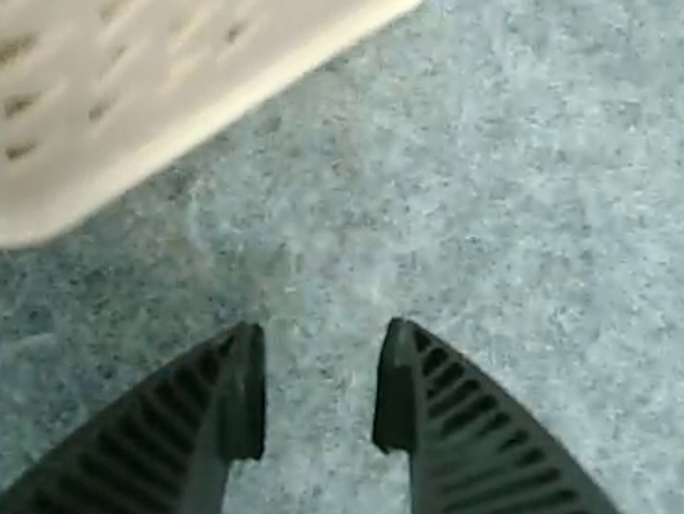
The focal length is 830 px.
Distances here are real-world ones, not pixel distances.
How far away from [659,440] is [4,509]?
13.6 cm

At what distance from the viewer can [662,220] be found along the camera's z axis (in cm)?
20.0

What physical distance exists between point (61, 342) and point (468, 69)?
117mm

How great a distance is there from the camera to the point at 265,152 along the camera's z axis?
0.19 m

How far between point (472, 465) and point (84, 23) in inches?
3.03

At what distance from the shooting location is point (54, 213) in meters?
0.16

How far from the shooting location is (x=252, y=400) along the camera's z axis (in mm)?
121

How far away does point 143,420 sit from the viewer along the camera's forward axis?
105mm

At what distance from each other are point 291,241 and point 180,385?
2.97 inches

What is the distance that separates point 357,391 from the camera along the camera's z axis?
0.571ft

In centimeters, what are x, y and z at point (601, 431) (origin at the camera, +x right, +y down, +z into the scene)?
(5.4, 3.6, 17.8)

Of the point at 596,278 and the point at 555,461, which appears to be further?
the point at 596,278

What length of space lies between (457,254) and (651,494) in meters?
0.06

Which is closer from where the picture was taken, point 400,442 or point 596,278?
point 400,442

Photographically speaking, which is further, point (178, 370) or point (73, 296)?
point (73, 296)

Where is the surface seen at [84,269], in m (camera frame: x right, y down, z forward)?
(-0.054, 0.003, 0.176)

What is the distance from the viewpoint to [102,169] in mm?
162

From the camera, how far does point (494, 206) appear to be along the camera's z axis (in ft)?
0.64

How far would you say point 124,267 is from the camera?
0.18m

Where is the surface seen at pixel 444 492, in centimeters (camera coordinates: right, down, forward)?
(1.1, 2.6, 9.5)

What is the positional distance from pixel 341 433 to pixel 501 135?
0.272ft
